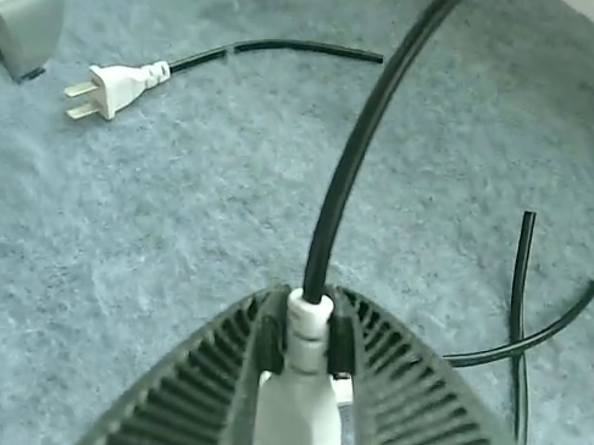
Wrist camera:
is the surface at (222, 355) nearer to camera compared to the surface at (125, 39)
Yes

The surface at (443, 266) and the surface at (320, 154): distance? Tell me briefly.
roughly 8.3 cm

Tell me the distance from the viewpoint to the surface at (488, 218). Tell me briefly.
It's about 27.8 cm away.

